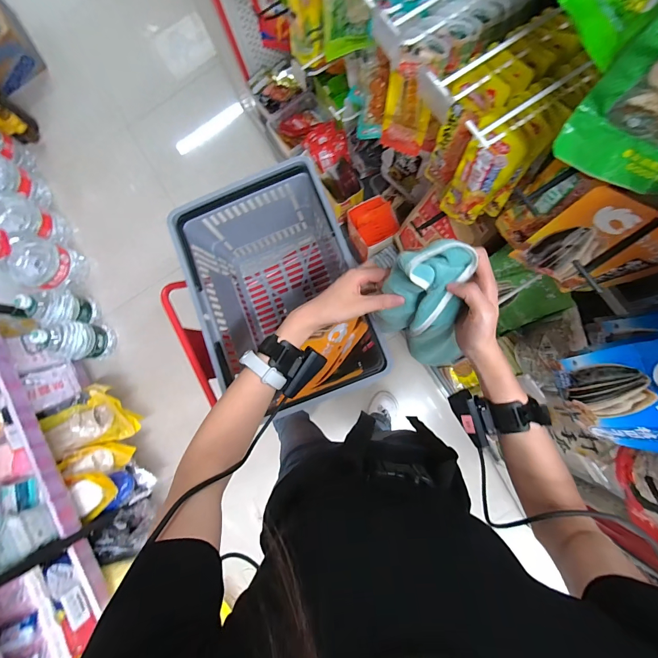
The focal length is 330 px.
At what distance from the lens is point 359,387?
1.442 meters

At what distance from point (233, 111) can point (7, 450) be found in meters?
2.016

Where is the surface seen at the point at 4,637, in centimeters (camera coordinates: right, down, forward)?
(-85.7, 81.4, 87.7)

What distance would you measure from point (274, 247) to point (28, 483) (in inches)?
44.49

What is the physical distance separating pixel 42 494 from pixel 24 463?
12.1 cm

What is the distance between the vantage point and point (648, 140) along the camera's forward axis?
30.4 cm

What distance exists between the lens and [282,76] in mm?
1232

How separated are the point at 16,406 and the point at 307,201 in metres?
1.238

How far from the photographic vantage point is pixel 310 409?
1.401 metres

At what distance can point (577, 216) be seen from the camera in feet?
1.428

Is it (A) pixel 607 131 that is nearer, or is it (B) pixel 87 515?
(A) pixel 607 131

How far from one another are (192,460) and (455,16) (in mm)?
647

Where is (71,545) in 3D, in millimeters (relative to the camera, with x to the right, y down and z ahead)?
(-839, 706, 1081)

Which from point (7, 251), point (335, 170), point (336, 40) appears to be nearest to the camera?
point (336, 40)

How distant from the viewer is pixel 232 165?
5.971ft

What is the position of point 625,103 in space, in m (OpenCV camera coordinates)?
(0.263, -0.201, 0.295)

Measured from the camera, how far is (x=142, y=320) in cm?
158.5

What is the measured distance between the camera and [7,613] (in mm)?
923

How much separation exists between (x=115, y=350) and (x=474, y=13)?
66.97 inches

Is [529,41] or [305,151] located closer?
[529,41]

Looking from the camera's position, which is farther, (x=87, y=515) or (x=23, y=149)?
(x=23, y=149)

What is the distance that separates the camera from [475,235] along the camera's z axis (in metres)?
0.702

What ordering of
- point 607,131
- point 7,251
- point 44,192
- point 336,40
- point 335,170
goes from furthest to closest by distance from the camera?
point 44,192 > point 7,251 > point 335,170 > point 336,40 > point 607,131
